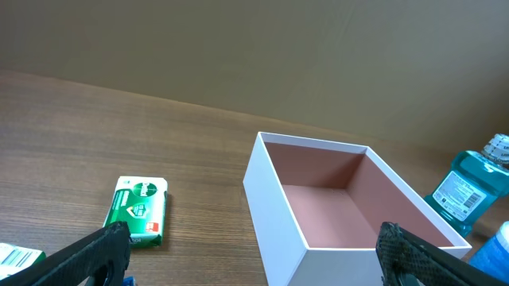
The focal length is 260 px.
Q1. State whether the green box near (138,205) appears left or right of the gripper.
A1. Left

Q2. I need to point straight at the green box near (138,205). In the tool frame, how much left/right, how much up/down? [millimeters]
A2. 125 millimeters to the left, 110 millimeters down

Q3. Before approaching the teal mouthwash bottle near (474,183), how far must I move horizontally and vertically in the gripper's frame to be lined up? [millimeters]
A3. 328 millimeters to the right, 150 millimeters down

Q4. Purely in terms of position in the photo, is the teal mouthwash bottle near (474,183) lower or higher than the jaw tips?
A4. Higher

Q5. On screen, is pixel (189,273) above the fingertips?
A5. No

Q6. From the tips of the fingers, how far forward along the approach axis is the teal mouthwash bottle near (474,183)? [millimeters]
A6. 246 millimeters

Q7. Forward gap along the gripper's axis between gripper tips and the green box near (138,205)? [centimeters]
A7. 15 centimeters

